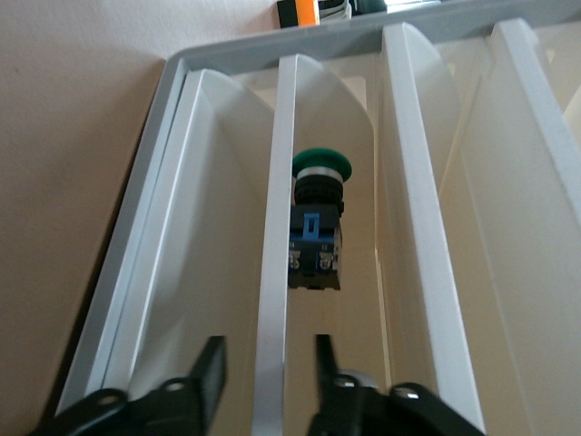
**Can you measure the drawer at pixel [272, 272] to the green button at pixel [319, 223] (centimetres)? Just the number.**
3.9

**Need depth of the drawer at pixel [272, 272] from the camera. [centimetres] Just the number.**
15.9

**How far is the green button at pixel [319, 223] from where the picture was taken (centimetres)? Just the number.**
18.3

**Determine the distance from the surface at [108, 20] to the surface at [123, 59]. [centimetres] Just the number.**
1.9

**Hey, which is nearer the camera, the surface at [491, 287] or the surface at [59, 19]?**
surface at [59, 19]

**Depth order question: does the surface at [108, 20] come after the surface at [65, 211] going away from the camera? Write 1 for yes and 0 for no.**
1

